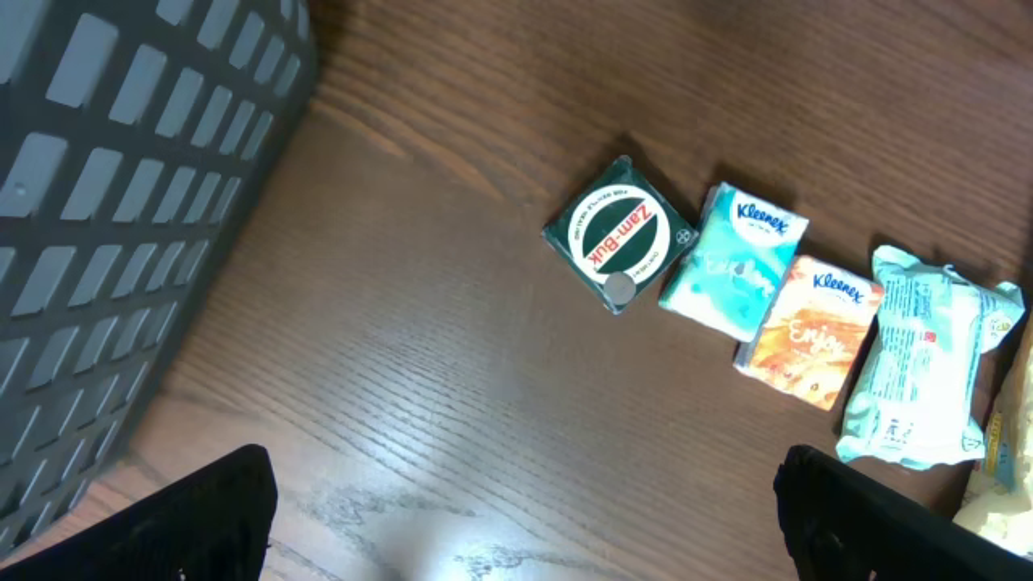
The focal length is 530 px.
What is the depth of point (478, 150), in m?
0.310
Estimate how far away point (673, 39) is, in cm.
30.5
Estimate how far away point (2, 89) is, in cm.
12.5
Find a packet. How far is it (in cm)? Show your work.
Position in the image: (948, 320)
Edges: (913, 467), (951, 268)
Size in the image = √((951 − 913)² + (467 − 268)²) = 203 px
True size ≈ 11.3 cm
Distance = focal length × true size / size in the image = 530 × 11.3 / 203 = 29.5 cm
